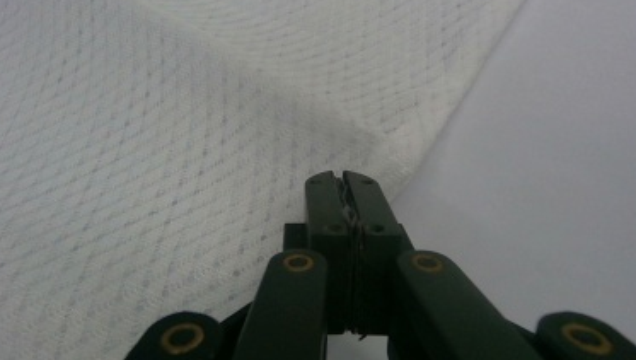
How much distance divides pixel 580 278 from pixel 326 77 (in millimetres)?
117

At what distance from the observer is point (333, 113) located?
138 millimetres

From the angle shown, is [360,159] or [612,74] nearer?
[360,159]

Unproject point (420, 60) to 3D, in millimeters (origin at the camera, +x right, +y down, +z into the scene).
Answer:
(43, -50, 158)

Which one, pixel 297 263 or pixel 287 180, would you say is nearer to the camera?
pixel 297 263

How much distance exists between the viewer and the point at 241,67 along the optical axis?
0.506 feet

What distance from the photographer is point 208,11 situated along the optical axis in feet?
0.568

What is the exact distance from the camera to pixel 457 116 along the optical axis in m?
0.145

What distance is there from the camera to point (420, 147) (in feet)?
0.422

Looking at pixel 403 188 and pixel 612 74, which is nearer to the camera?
pixel 403 188

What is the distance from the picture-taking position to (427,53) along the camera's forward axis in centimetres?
15.9

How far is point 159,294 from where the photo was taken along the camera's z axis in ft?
0.340

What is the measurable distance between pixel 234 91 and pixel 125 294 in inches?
3.27

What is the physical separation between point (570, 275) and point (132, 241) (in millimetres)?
143

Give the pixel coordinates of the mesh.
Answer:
[157, 164]

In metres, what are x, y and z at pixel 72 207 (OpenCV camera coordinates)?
(-0.085, 0.009, 0.125)

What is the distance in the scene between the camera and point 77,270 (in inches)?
4.24
